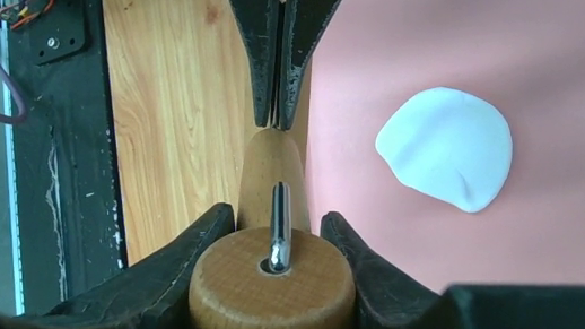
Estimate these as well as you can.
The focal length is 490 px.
Looking at the picture, what's the actual width of the dough at x=445, y=140?
1) 0.040 metres 2) 0.009 metres 3) 0.019 metres 4) 0.086 metres
4
How far is it from the pink tray at x=478, y=13 over to the dough at x=445, y=140?
1) 0.013 metres 2) 0.026 metres 3) 0.093 metres 4) 0.049 metres
3
How far does the camera sit from the pink tray at x=478, y=13?
1) 0.337 metres 2) 0.666 metres
1
